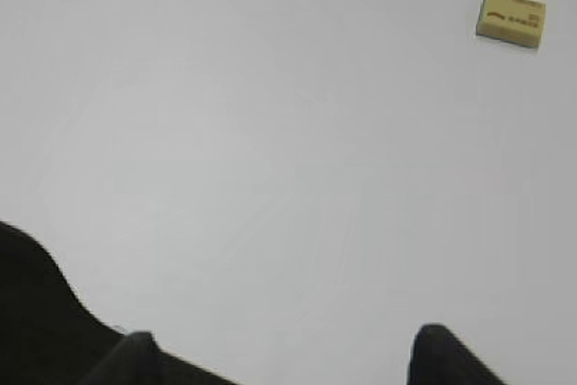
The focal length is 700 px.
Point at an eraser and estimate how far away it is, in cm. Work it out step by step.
Location: (512, 19)
Edge pixels: (482, 11), (543, 27)
Size in pixels = √((543 − 482)² + (27 − 11)²) = 63 px
Real size ≈ 3.2 cm
Distance from the camera = focal length × real size / size in pixels = 700 × 3.2 / 63 = 35.6 cm
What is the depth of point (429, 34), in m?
0.37
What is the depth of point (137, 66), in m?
0.35
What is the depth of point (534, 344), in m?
0.32
